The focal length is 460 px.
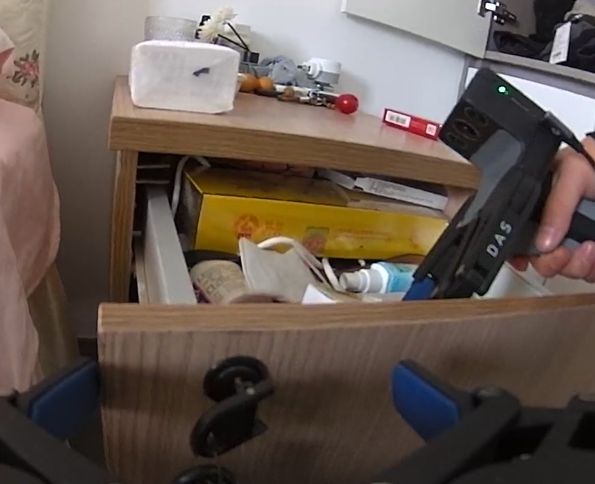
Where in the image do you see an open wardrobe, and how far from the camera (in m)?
(562,2), 0.836 m

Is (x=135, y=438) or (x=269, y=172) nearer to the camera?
(x=135, y=438)

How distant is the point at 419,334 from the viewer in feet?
0.61

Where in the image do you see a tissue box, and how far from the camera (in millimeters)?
(185, 75), 358 millimeters

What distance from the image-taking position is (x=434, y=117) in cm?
95.9

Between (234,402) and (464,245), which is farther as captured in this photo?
(464,245)

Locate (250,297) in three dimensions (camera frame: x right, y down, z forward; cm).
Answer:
(-3.2, 3.8, 30.9)

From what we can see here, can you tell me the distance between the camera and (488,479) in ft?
0.20

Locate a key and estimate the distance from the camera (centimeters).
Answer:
(233, 402), 13.6 centimeters

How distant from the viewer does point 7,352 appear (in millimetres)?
247

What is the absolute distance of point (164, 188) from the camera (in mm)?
406

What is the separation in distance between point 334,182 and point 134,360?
35.6 cm

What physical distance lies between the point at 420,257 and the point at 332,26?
53.2 cm

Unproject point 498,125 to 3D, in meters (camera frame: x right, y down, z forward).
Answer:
(0.136, -0.078, 0.278)

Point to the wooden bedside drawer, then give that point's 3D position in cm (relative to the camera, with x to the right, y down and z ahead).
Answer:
(377, 340), at (3.3, 3.9, 17.8)

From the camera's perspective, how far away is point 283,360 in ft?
0.54

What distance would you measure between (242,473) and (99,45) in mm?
703

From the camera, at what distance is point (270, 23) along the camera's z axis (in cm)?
74.9

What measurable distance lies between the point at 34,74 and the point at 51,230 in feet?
0.83

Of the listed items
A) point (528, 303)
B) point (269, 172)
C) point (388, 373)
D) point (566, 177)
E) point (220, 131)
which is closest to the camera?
point (388, 373)

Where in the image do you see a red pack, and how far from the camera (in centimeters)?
[409, 122], 58.5 centimeters

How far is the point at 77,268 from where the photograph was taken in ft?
2.60
